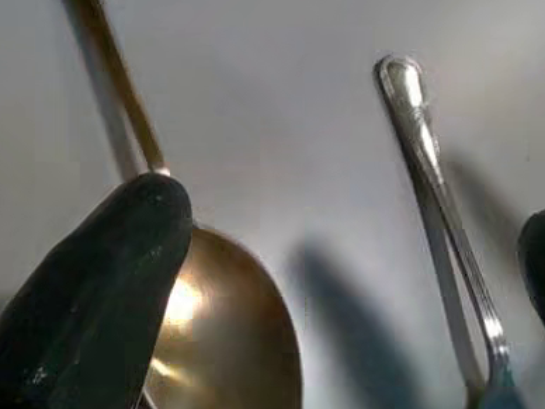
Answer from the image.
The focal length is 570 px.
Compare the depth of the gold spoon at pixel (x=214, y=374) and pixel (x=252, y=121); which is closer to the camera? gold spoon at pixel (x=214, y=374)
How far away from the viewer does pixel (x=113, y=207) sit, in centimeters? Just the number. 8.8
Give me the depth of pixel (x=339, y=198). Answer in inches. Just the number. 7.2
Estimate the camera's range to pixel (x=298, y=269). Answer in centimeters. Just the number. 16.9
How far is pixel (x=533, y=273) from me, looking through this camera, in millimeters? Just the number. 96
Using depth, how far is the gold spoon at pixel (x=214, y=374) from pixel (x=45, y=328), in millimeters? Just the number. 75
